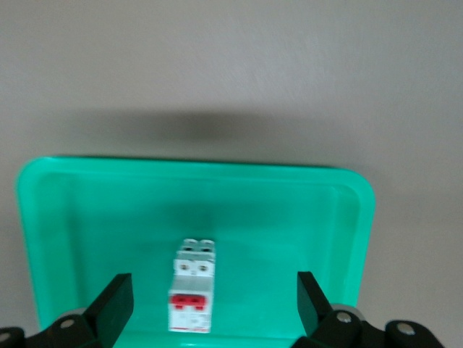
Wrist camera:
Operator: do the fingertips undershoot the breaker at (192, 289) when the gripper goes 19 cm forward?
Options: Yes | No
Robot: No
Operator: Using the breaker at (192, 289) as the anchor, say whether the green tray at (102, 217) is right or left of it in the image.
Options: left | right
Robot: left
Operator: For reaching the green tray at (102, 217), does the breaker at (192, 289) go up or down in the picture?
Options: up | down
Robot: up
